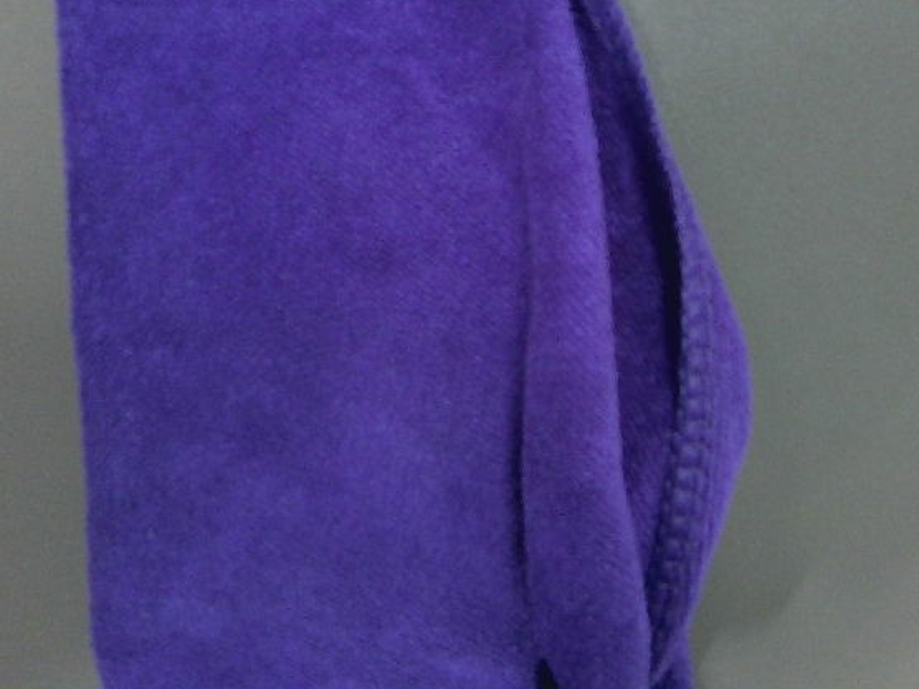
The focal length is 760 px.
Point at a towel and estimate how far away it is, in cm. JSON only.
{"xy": [414, 365], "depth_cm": 14.2}
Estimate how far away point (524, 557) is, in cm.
13.9
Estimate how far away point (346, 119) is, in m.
0.143
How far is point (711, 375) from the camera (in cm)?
13.6
